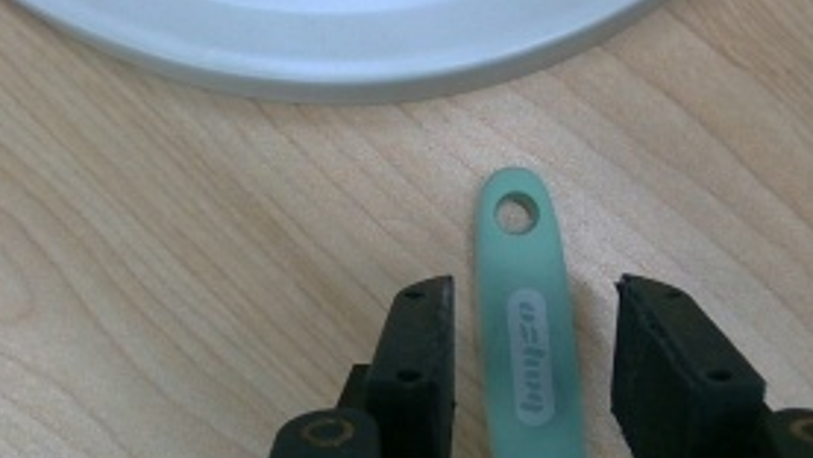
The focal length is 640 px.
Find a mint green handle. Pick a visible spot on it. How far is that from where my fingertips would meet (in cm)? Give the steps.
Where the fingertips would meet: pixel (533, 336), depth ~ 11.2 cm
Mint green handle: pixel (520, 268), depth ~ 11.9 cm
Forward = object depth - fingertip depth = 11.9 - 11.2 = 0.7 cm
Right of the fingertips ~ -0.2 cm
Down from the fingertips ~ -1.2 cm
Straight-line distance = sqrt(forward**2 + right**2 + down**2) = sqrt(0.7**2 + (-0.2)**2 + (-1.2)**2) = 1.4 cm
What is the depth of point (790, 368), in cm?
12.5
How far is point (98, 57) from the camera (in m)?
0.119
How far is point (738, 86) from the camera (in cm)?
12.3
